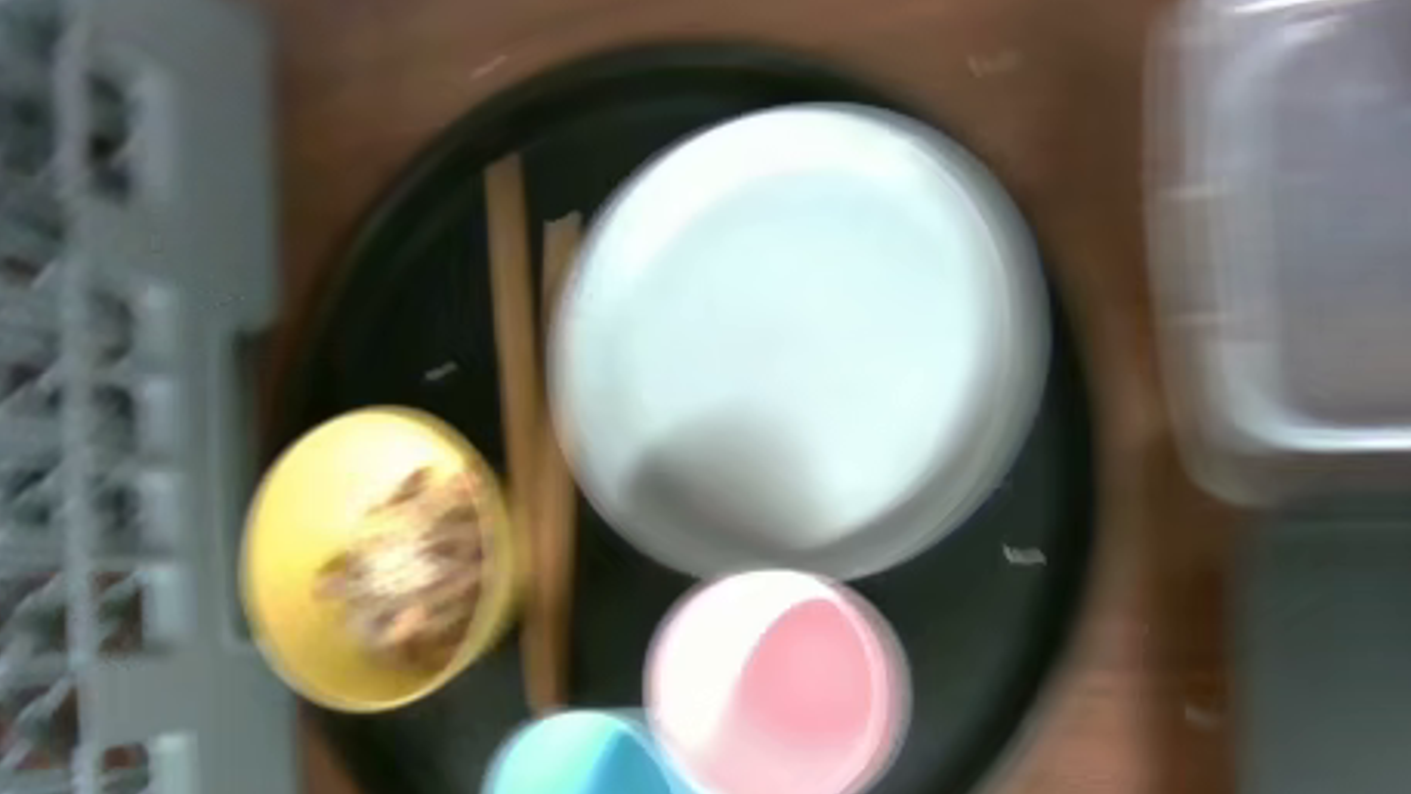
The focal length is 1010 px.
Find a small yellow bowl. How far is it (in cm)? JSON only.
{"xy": [353, 458], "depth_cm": 43.1}
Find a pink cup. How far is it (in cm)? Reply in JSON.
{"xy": [779, 687], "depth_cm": 34.4}
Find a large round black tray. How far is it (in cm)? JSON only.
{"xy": [977, 600], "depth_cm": 37.7}
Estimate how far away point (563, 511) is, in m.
0.425
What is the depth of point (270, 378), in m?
0.475
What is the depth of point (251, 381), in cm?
46.9
